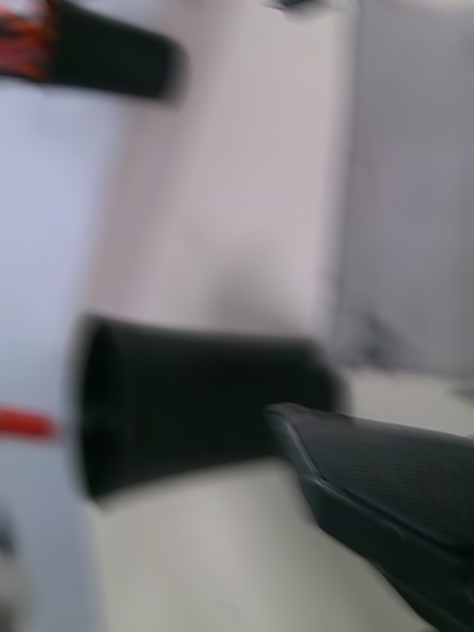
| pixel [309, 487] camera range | 8cm. |
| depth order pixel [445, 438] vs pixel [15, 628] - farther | Pixel [15, 628]. |
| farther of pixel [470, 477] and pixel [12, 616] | Pixel [12, 616]. |
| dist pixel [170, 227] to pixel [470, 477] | 45cm. |
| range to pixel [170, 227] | 50cm. |
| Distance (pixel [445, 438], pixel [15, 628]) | 17cm. |
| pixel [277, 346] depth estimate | 26cm. |
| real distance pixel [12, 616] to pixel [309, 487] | 16cm. |
